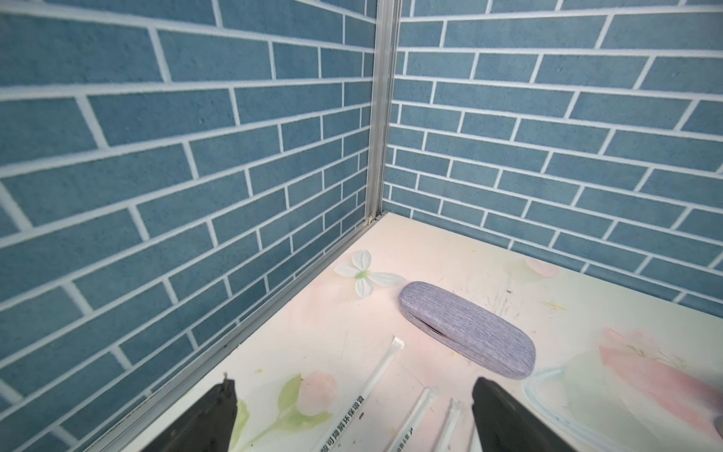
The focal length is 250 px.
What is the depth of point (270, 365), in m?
0.284
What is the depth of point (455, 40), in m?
0.424
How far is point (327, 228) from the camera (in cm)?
51.1
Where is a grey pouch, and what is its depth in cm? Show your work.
Pixel: (463, 325)
Edges: (455, 350), (480, 307)
Span in pixels = sqrt((480 - 455)^2 + (350 - 307)^2) = 50 px
Physical span: about 5.8 cm
Distance from the camera = focal length * physical span / span in pixels = 250 * 5.8 / 50 = 29.0 cm
